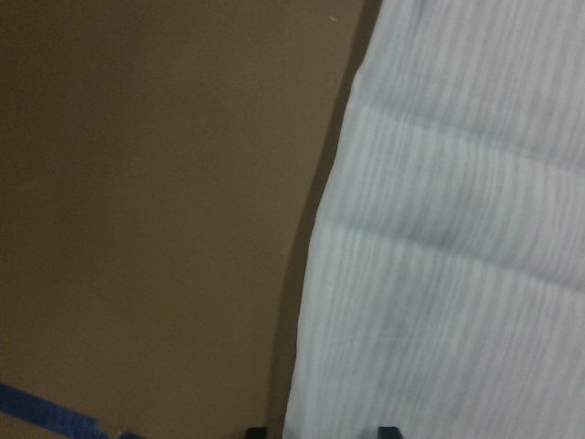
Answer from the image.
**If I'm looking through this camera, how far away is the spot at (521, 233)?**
15.1 cm

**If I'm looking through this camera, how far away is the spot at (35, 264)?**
15.7 cm

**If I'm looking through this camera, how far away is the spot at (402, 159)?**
15.2 cm

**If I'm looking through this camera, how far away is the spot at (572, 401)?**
15.0 cm

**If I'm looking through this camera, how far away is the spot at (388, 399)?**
15.1 cm

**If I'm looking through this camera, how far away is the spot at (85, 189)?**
15.6 cm

